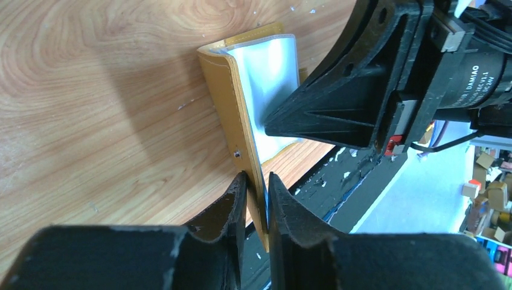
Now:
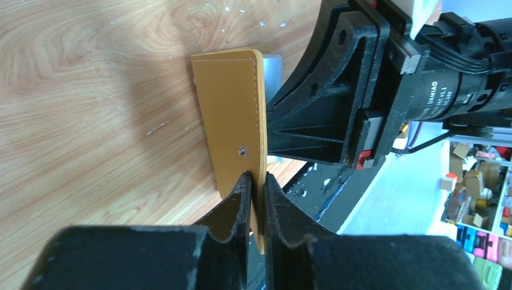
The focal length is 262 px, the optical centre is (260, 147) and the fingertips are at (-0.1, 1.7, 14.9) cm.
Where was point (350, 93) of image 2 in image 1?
[385, 74]
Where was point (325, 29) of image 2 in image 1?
[364, 10]
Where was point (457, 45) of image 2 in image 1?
[504, 28]
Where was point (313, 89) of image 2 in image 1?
[348, 69]
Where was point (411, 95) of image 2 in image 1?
[450, 77]
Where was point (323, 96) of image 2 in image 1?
[357, 77]
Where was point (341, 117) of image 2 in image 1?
[372, 101]
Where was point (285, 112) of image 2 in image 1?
[318, 92]
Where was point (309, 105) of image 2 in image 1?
[342, 85]
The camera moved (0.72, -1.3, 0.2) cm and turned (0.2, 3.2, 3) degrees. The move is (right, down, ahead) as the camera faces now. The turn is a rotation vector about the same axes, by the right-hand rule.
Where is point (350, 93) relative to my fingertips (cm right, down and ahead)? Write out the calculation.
Same point in image 1: (385, 74)
Lens distortion: small
Corrected for the turn = (385, 74) rotated by (-0.2, -3.2, -3) degrees = (364, 71)
Parallax in y = 71 - 93 = -22 px
Pixels from centre = 71 - 147 = -76 px
Depth = (focal length * move down - pixels from centre * move ahead) / parallax = (262 * (-1.3) - (-76) * 0.2) / (-22) = (-340.6 - (-15.2)) / (-22) = -325.4 / (-22) = 14.8 cm
Right of the camera = (x - centre x) * depth / focal length = (350 - 260) * 14.8 / 262 = 5.1 cm
Down from the camera = (y - centre y) * depth / focal length = (93 - 147) * 14.8 / 262 = -3.1 cm
From the fingertips = (right, down, depth) - fingertips = (5.1, -3.1, 14.8) - (-0.1, 1.7, 14.9) = (5.2, -4.8, -0.1) cm
Between the fingers? no
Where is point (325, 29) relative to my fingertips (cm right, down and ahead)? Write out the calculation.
Same point in image 1: (364, 10)
Lens distortion: small
Corrected for the turn = (364, 10) rotated by (-0.2, -3.2, -3) degrees = (340, 9)
Parallax in y = 9 - 29 = -20 px
Pixels from centre = 9 - 147 = -138 px
Depth = (focal length * move down - pixels from centre * move ahead) / parallax = (262 * (-1.3) - (-138) * 0.2) / (-20) = (-340.6 - (-27.6)) / (-20) = -313 / (-20) = 15.7 cm
Right of the camera = (x - centre x) * depth / focal length = (325 - 260) * 15.7 / 262 = 3.9 cm
Down from the camera = (y - centre y) * depth / focal length = (29 - 147) * 15.7 / 262 = -7.1 cm
From the fingertips = (right, down, depth) - fingertips = (3.9, -7.1, 15.7) - (-0.1, 1.7, 14.9) = (4.0, -8.8, 0.8) cm
Between the fingers? no
